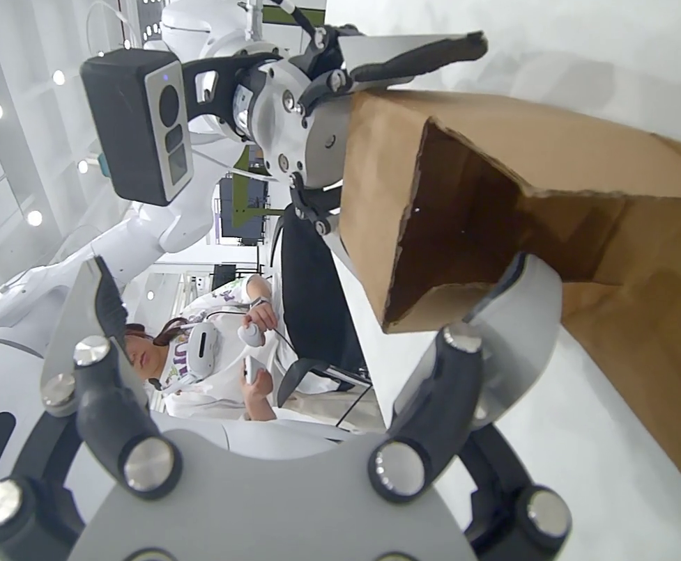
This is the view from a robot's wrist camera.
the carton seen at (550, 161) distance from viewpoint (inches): 3.4
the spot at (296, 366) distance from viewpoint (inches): 30.7
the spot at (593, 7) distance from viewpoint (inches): 4.7
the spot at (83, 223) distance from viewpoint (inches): 195.8
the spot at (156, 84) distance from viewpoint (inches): 4.6
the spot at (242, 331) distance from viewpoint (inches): 37.3
